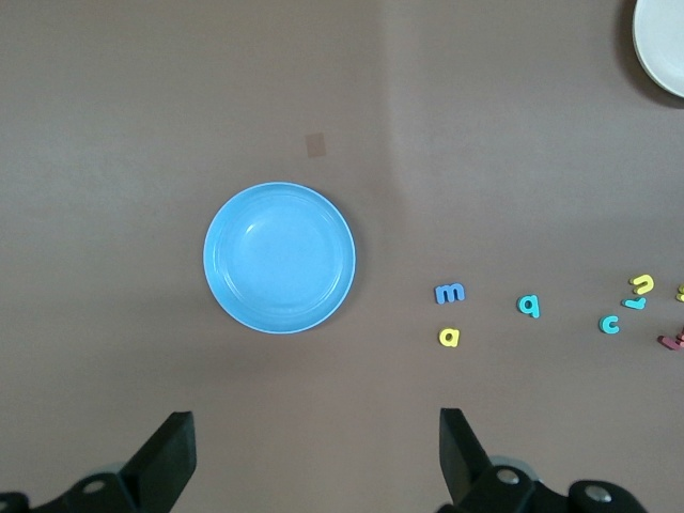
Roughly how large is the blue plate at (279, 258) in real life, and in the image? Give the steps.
True size ~ 19.9 cm
Edge pixels: (225, 204), (334, 312)
Size in pixels = sqrt((334 - 225)**2 + (312 - 204)**2) = 153 px
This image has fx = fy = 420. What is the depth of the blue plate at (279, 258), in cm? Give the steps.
Distance from the camera = focal length * true size / size in pixels = 420 * 19.9 / 153 = 54.6 cm
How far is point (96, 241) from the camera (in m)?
0.565
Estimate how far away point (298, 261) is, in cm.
55.6
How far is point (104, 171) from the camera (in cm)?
55.4
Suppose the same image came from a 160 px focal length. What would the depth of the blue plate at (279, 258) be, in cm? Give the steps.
Distance from the camera = focal length * true size / size in pixels = 160 * 19.9 / 153 = 20.8 cm
